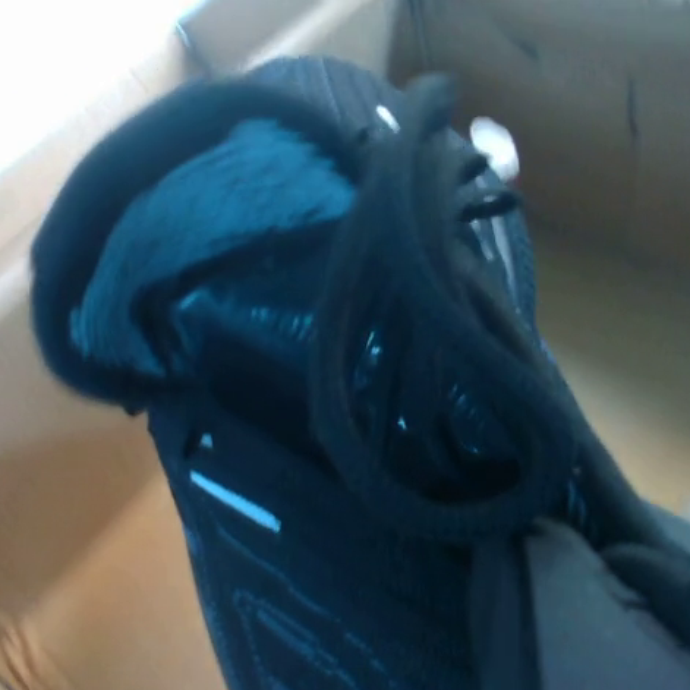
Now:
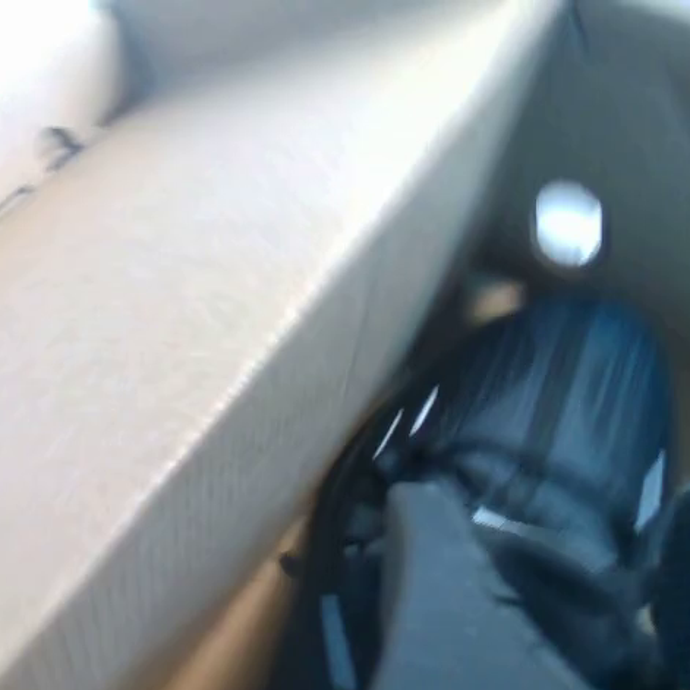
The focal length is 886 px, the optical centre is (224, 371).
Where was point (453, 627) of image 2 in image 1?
on the gripper
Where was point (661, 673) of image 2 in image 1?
on the gripper
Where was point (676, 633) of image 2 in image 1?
on the gripper
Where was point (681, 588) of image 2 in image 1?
on the gripper
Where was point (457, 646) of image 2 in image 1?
on the gripper
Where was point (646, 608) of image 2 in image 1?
on the gripper
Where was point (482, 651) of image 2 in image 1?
on the gripper
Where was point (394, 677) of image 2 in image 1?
on the gripper
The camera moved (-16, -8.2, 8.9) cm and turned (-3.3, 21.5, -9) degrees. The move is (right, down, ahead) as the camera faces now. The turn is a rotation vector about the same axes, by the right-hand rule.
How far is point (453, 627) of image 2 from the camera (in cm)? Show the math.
Match in image 1: it moves with the camera, so can't triangulate
Depth by eye ≈ 7.6 cm
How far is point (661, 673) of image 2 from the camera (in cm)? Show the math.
Match in image 1: it moves with the camera, so can't triangulate
Depth by eye ≈ 10.8 cm
